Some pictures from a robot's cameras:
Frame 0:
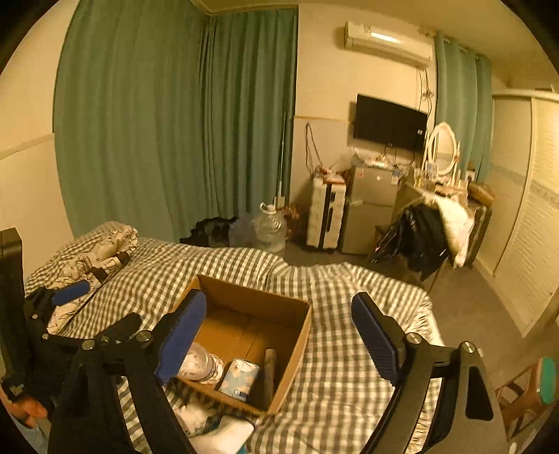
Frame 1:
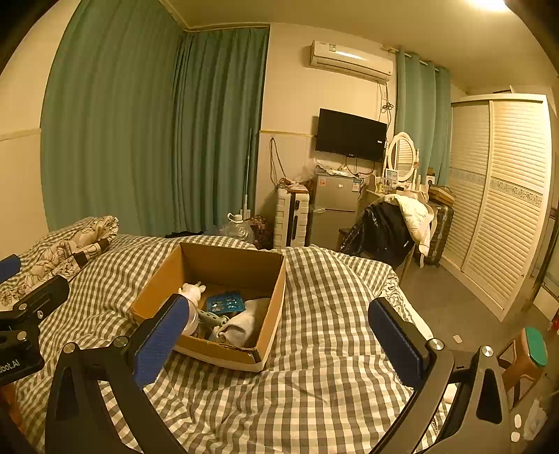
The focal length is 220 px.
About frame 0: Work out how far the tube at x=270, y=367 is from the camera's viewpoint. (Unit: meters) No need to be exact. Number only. 0.3
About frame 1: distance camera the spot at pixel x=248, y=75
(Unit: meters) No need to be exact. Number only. 1.8
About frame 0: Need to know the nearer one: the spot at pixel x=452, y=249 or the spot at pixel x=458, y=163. spot at pixel x=452, y=249
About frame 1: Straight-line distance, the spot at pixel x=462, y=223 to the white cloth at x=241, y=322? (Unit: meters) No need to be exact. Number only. 2.6
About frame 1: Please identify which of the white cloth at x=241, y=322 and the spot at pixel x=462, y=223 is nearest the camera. white cloth at x=241, y=322
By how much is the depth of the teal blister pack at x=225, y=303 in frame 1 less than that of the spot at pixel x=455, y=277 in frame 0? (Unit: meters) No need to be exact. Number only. 1.2
